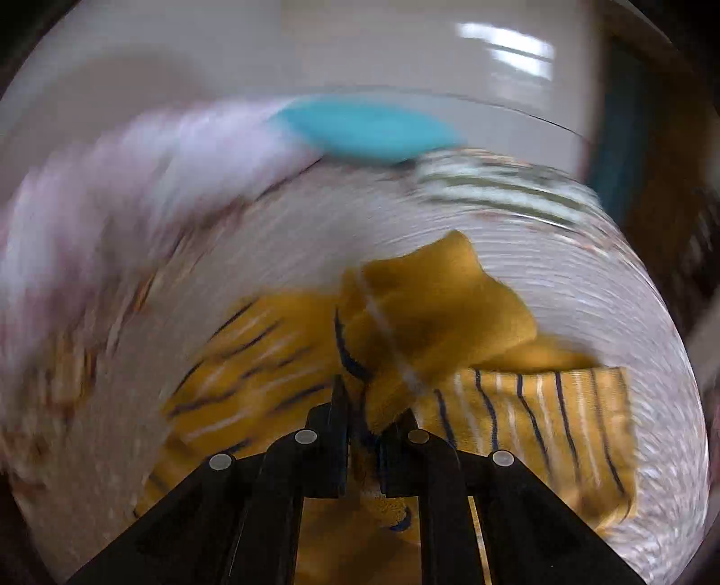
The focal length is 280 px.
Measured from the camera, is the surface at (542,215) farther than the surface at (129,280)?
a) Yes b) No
a
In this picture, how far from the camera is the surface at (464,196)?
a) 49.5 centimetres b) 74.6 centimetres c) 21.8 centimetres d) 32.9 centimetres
a
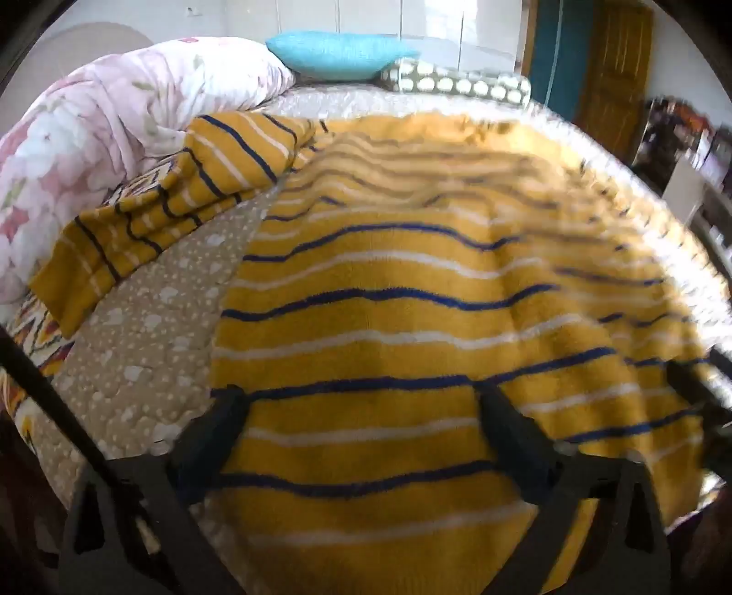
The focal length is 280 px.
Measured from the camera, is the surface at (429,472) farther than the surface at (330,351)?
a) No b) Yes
a
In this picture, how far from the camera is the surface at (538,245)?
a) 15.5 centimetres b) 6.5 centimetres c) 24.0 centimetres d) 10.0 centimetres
a
